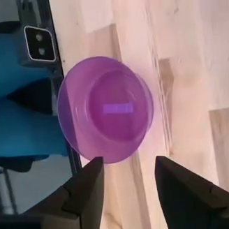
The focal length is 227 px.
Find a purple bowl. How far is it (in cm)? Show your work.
Position in the image: (106, 110)
Edge pixels: (80, 153), (126, 66)
Span in pixels = √((126 - 80)² + (153 - 66)²) = 98 px
True span ≈ 12.6 cm
Distance from the camera = focal length · true span / span in pixels = 227 · 12.6 / 98 = 29.2 cm
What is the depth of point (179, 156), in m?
0.26
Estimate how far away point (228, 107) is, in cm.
22.8
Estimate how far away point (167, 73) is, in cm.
25.3
